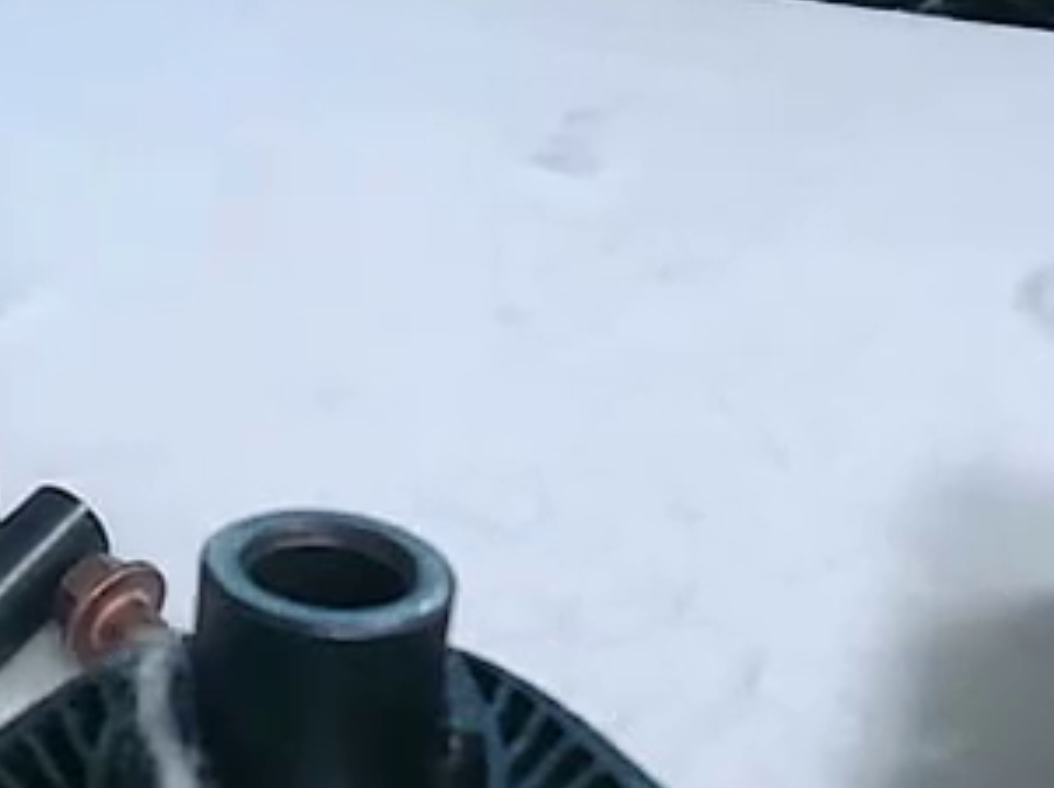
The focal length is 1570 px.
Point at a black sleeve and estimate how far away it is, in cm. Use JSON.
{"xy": [320, 642], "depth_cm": 11.4}
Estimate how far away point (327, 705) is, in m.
0.117
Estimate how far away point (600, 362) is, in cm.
31.8
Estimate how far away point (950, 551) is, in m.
0.278
